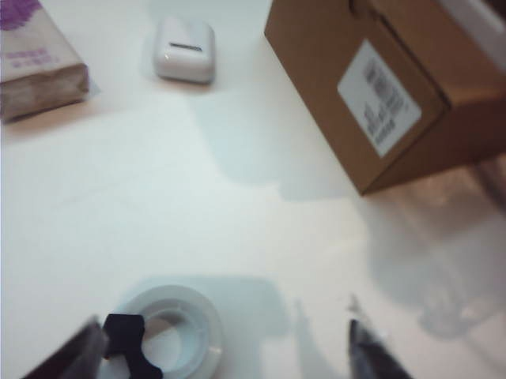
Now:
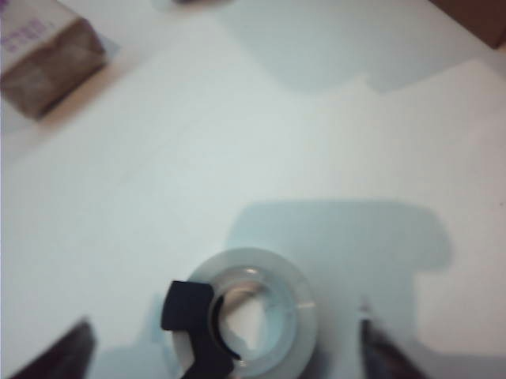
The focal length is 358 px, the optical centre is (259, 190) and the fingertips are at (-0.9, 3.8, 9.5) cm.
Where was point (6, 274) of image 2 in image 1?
out of view
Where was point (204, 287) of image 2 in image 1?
[136, 318]
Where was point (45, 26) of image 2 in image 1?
[51, 58]
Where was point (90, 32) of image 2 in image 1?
[85, 76]
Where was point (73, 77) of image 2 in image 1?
[54, 102]
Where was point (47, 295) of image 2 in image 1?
out of view
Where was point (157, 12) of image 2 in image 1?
[142, 78]
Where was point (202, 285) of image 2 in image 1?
[135, 316]
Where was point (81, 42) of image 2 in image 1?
[75, 80]
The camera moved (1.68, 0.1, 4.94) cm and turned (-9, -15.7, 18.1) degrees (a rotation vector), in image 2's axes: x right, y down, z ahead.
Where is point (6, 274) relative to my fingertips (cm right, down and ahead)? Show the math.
Match in image 1: out of view, so can't triangulate
Depth by eye ~ 15.0 cm
Right of the camera = (x - centre x) * depth / focal length = (6 - 259) * 15.0 / 358 = -10.6 cm
Down from the camera = (y - centre y) * depth / focal length = (274 - 190) * 15.0 / 358 = 3.5 cm
Offset = (right, down, depth) - fingertips = (-10.6, 3.5, 15.0) - (-0.9, 3.8, 9.5) = (-9.7, -0.3, 5.5) cm
Between the fingers? no
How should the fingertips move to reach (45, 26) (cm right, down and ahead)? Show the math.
Match in image 1: (51, 58)
Lens distortion: small
Without the rotation = (51, 58) rotated by (9, 15.7, -18.1) degrees = (123, 65)
Shift in x = 123 - 45 = 78 px
Pixels from centre = 123 - 259 = -136 px
Depth = (focal length * move right - pixels from centre * move ahead) / shift = (358 * 1.68 - (-136) * 4.94) / 78 = (601.44 - (-671.84)) / 78 = 1273.28 / 78 = 16.3 cm
Right of the camera = (x - centre x) * depth / focal length = (45 - 259) * 16.3 / 358 = -9.7 cm
Down from the camera = (y - centre y) * depth / focal length = (26 - 190) * 16.3 / 358 = -7.5 cm
Offset = (right, down, depth) - fingertips = (-9.7, -7.5, 16.3) - (-0.9, 3.8, 9.5) = (-8.8, -11.3, 6.8) cm
Between the fingers? no
